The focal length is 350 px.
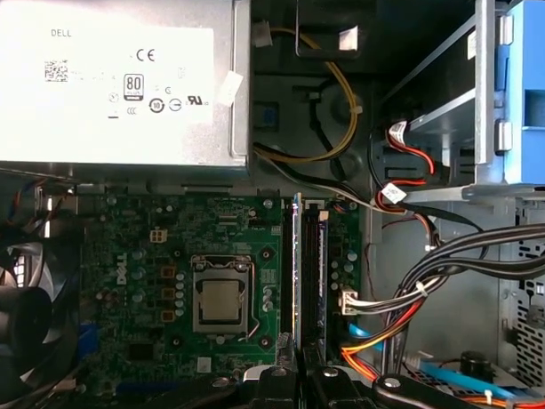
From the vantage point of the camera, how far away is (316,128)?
1.029 feet

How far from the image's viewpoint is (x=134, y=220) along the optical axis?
29.8cm

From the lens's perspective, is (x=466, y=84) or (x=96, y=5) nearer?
(x=96, y=5)

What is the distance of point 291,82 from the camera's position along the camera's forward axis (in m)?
0.316

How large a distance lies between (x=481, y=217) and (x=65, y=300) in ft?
1.006

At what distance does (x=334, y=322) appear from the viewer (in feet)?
0.955

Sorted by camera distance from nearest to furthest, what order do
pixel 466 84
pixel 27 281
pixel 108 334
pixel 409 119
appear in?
pixel 466 84, pixel 27 281, pixel 409 119, pixel 108 334

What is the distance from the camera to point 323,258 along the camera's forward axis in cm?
28.7

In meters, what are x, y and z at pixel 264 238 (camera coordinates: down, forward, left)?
(0.029, 0.302, 0.007)

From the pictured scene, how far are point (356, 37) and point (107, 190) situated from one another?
0.782 feet

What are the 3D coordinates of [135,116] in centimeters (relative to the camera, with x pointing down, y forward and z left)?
(-4.0, 15.8, 6.1)

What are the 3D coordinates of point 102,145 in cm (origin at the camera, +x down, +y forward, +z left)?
(-2.6, 15.8, 7.6)

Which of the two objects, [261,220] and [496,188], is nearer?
[496,188]

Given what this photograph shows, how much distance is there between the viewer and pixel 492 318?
0.329m

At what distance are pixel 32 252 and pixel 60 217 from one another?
5.5 centimetres

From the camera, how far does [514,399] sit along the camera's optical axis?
23.9 cm

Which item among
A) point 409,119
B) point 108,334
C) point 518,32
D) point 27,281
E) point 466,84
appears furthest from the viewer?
point 108,334

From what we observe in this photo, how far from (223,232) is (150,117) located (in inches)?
6.14

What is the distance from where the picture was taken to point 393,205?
28.9cm

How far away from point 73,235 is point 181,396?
18.2cm

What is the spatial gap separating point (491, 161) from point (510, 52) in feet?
0.167

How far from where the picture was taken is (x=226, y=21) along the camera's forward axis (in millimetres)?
160
